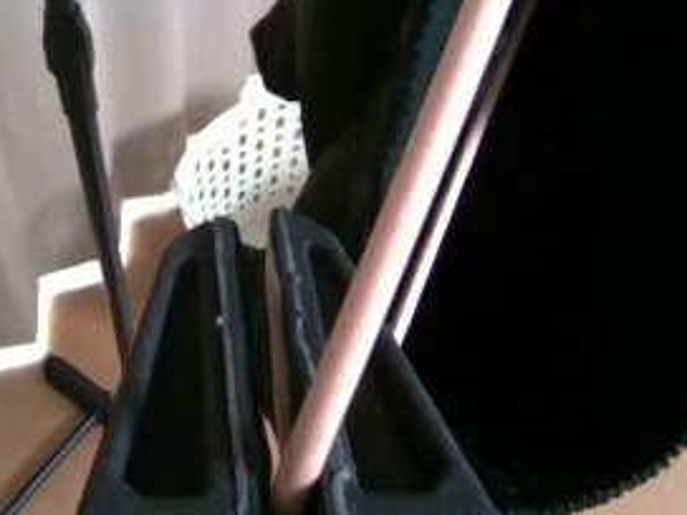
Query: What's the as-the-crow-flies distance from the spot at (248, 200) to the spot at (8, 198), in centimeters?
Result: 43.2 centimeters.
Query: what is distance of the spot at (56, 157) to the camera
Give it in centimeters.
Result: 115.4 centimeters.
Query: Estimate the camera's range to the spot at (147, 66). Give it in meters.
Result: 1.223 meters.
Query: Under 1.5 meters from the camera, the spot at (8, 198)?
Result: Yes.
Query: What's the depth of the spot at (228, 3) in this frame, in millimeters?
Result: 1350 millimeters.
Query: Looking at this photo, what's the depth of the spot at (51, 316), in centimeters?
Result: 138.3 centimeters.
